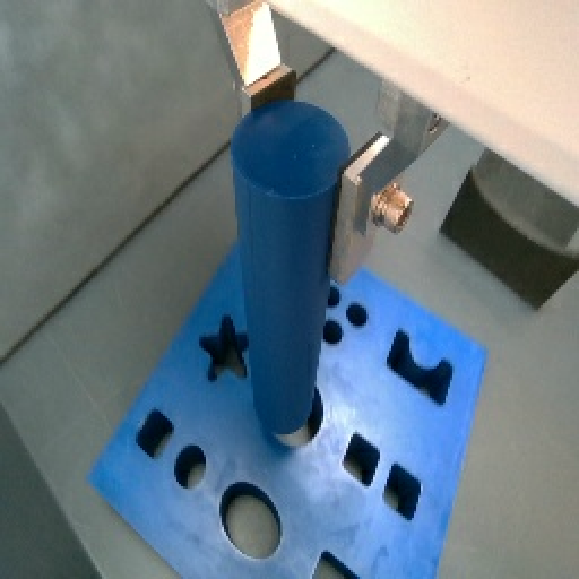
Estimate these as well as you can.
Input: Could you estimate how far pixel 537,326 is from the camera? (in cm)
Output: around 36.8cm
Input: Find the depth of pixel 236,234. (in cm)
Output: around 39.6cm
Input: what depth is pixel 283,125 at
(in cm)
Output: around 12.5cm
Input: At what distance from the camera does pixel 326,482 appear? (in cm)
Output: around 25.2cm
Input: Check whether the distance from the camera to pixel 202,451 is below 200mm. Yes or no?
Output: no
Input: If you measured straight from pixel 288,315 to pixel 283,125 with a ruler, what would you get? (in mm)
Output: around 54mm
